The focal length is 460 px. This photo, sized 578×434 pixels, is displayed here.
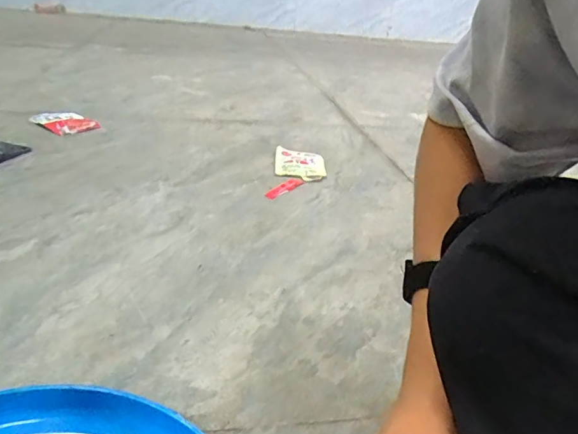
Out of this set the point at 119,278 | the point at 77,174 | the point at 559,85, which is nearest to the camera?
the point at 559,85

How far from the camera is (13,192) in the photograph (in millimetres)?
643

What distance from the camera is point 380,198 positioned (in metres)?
0.735

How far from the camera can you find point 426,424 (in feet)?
0.852

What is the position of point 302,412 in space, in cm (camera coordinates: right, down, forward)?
(1.1, 15.4, 36.3)

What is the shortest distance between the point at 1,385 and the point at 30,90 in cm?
90.2

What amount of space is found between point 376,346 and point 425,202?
159mm

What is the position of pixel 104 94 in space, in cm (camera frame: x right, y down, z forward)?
(-46.3, -30.8, 115.0)

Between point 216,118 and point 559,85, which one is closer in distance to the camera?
point 559,85

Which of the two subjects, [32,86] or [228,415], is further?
[32,86]

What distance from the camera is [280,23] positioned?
2703 mm

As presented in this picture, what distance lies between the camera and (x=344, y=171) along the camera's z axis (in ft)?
2.721

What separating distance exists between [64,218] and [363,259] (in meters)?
0.385

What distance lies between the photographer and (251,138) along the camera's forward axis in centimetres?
93.0

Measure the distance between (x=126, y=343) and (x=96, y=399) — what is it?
0.279 feet

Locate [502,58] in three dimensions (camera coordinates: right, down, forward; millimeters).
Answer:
(123, -91, 268)

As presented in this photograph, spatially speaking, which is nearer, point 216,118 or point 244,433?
point 244,433

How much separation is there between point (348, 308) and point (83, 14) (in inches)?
103.12

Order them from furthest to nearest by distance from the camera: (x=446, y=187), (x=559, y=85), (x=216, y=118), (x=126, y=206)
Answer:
(x=216, y=118), (x=126, y=206), (x=446, y=187), (x=559, y=85)

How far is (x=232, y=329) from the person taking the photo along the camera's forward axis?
437 millimetres

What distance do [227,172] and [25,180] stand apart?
30.2 cm

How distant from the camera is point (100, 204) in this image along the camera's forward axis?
2.089 feet

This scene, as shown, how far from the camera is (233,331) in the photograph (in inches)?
17.13
